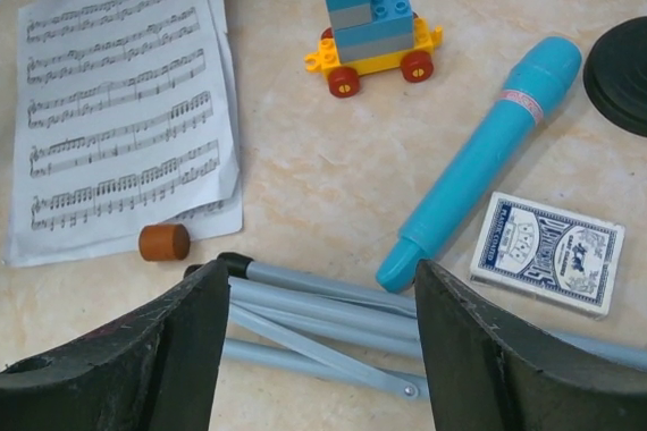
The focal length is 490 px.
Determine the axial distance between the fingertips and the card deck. about 10.9cm
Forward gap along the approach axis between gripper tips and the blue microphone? about 17.1cm
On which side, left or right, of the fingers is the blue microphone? right
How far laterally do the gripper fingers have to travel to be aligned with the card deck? right by 14.9cm
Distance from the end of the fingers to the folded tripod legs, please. about 16.5cm
